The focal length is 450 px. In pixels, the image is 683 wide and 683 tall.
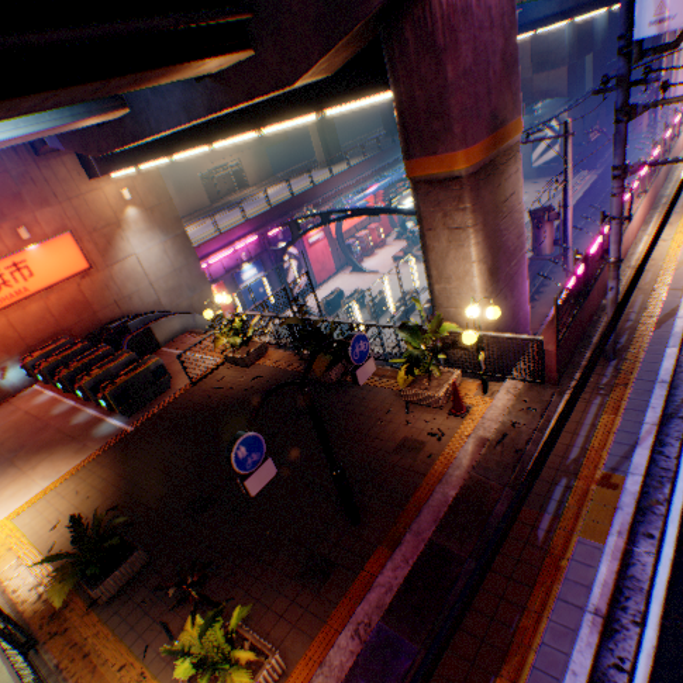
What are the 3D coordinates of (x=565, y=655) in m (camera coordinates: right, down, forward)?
(2.89, 4.06, 5.46)

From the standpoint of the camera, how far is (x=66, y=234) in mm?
19128

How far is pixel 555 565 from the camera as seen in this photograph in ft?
21.4

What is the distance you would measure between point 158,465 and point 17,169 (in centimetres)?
1404

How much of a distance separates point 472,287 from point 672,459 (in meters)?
5.14

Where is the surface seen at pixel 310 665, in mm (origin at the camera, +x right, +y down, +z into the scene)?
(-438, 4594, 5985)

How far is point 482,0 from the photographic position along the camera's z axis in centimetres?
877

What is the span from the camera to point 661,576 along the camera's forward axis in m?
6.19

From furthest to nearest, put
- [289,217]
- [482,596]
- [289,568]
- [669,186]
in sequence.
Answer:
[289,217]
[669,186]
[289,568]
[482,596]

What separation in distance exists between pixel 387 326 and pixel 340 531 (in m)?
5.54

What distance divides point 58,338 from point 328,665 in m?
18.0

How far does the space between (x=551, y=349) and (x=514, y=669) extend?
619cm

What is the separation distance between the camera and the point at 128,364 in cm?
1567

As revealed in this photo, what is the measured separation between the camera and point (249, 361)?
1449cm

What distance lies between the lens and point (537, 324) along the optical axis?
26196 mm

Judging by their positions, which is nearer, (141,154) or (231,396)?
(231,396)

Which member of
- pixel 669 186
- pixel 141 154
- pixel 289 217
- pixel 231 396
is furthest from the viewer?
pixel 289 217

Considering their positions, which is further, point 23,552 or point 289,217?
point 289,217

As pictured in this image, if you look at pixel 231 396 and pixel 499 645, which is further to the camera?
pixel 231 396

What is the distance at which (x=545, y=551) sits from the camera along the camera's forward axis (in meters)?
6.76

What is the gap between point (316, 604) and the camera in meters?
6.79

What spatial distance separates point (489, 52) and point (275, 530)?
396 inches

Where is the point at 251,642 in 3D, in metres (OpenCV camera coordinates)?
(-1.29, 4.34, 6.10)
